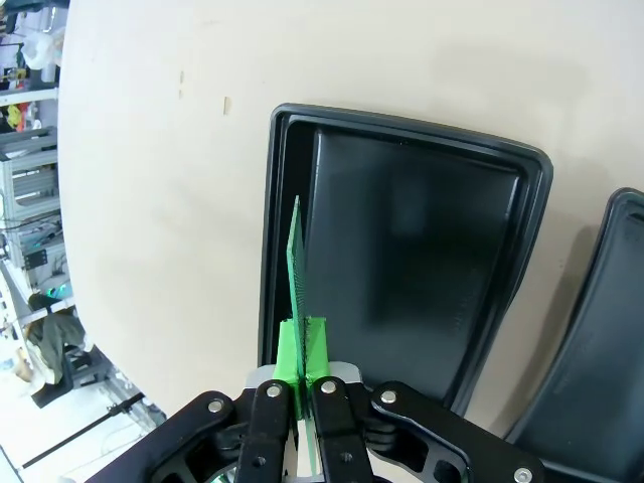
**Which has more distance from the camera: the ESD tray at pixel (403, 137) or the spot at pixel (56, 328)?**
It would be the spot at pixel (56, 328).

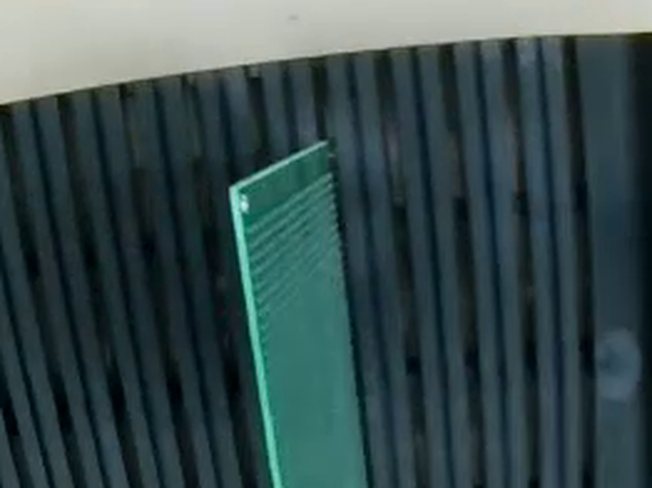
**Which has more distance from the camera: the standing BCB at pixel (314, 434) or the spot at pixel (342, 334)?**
It would be the spot at pixel (342, 334).

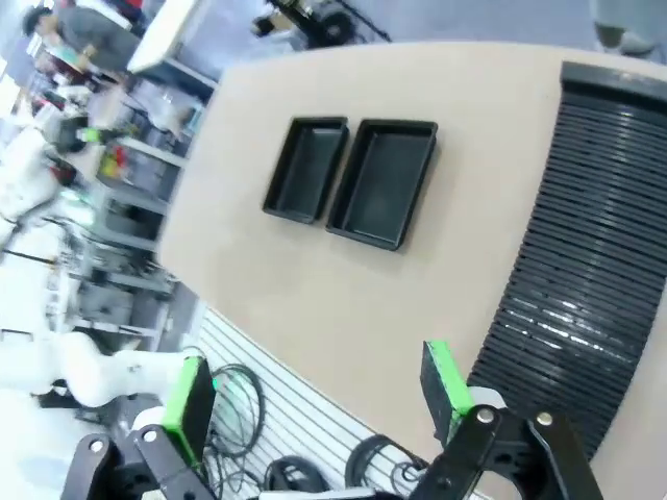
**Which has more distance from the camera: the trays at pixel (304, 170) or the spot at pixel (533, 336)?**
It would be the trays at pixel (304, 170).

